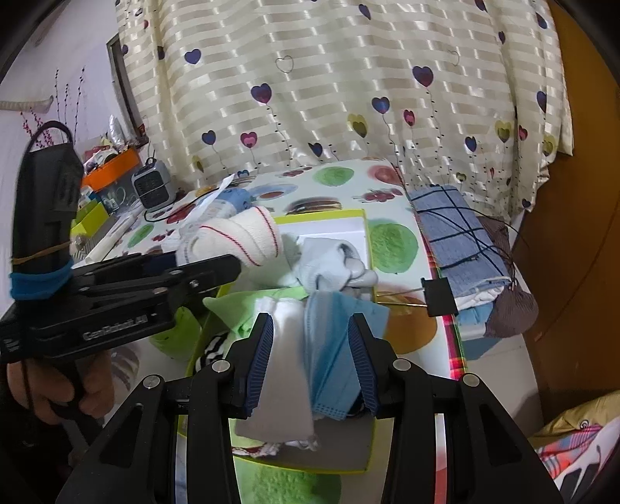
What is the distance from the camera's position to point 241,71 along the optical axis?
0.494m

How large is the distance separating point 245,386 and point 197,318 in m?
0.202

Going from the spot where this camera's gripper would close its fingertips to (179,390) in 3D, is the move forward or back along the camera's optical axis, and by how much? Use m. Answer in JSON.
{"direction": "back", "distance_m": 0.066}

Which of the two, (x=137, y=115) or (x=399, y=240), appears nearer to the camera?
(x=399, y=240)

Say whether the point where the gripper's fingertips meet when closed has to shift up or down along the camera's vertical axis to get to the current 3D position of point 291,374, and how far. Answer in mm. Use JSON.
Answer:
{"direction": "down", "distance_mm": 33}

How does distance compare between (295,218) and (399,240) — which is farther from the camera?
(295,218)

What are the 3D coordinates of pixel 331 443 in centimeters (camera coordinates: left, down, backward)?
(-1.7, 13.3, -13.5)

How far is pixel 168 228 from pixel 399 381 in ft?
1.763

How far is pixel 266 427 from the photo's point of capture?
11.2 centimetres

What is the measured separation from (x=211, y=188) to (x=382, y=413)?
0.649 m

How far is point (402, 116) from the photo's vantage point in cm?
52.7

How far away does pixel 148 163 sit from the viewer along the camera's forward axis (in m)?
0.549

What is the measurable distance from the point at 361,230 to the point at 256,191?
0.283 metres

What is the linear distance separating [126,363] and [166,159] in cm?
64.0

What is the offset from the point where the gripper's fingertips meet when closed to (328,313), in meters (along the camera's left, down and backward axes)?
(-0.012, -0.001, -0.028)

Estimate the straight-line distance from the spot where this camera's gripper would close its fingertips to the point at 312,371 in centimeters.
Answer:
3.7

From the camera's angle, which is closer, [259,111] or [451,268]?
[451,268]

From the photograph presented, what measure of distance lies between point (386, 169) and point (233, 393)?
49.0 cm

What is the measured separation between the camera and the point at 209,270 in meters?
0.139

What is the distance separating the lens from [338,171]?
48.4 cm

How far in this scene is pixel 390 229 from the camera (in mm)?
308

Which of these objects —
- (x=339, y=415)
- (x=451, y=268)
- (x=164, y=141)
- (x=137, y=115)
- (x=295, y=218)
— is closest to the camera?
(x=339, y=415)

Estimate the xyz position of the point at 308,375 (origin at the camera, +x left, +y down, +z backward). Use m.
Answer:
(0.000, 0.073, -0.139)

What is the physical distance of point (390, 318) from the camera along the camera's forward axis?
21.2cm

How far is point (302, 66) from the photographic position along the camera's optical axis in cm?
46.6

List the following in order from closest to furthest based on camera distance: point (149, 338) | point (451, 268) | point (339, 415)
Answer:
point (339, 415), point (149, 338), point (451, 268)

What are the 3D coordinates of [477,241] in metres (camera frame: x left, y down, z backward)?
(-0.429, -0.047, -0.494)
